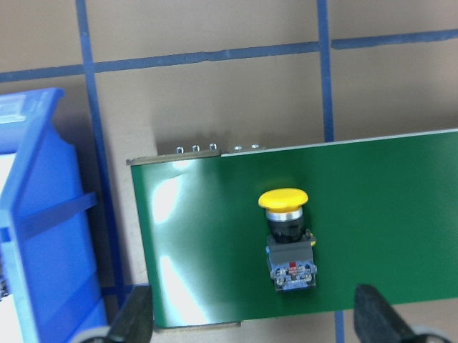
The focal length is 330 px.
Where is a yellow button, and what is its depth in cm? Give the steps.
Position in the image: (282, 200)
Endpoints: (258, 200), (307, 200)
Size in the image = 307 - 258 = 49 px
True size ≈ 4.0 cm
Depth = focal length · true size / size in the image = 330 · 4.0 / 49 = 26.9 cm
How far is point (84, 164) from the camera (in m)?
0.350
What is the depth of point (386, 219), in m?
0.289
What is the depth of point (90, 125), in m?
0.345
